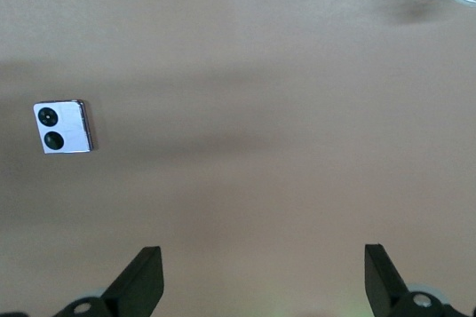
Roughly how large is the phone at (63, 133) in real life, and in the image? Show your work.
Real size ≈ 8.5 cm
Edges: (57, 101), (68, 152)
Size in the image = sqrt((68 - 57)^2 + (152 - 101)^2) = 52 px
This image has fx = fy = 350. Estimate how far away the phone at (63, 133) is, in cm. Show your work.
Depth = focal length * real size / size in the image = 350 * 8.5 / 52 = 57.2 cm
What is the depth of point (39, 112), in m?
0.537
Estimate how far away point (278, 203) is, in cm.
60.1
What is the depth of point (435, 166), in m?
0.581
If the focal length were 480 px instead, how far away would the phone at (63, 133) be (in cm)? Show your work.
Depth = focal length * real size / size in the image = 480 * 8.5 / 52 = 78.5 cm
